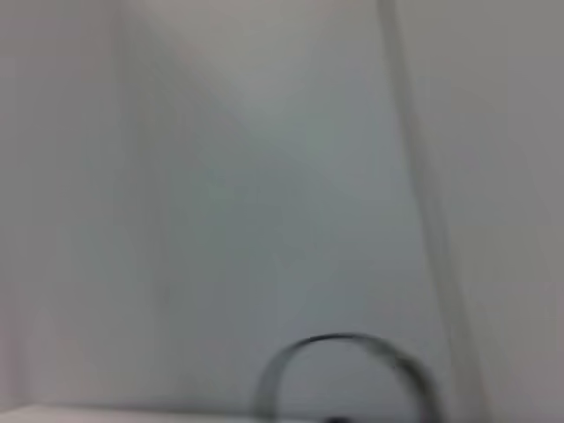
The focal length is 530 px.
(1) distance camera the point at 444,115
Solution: approximately 55.3 centimetres
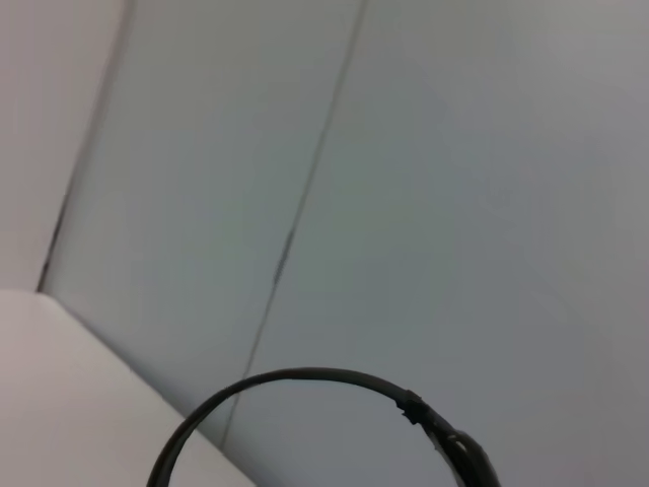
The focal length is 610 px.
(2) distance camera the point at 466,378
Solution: approximately 40.8 centimetres
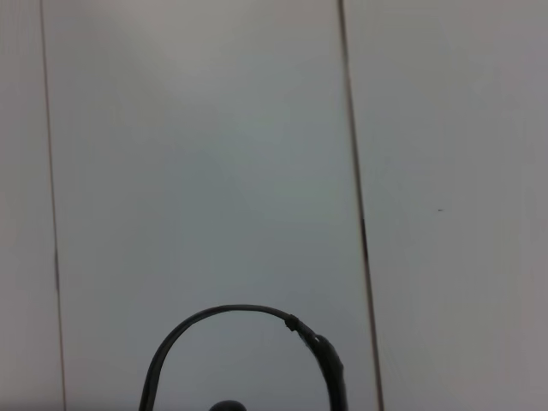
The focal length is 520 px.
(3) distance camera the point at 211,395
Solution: approximately 58.9 centimetres
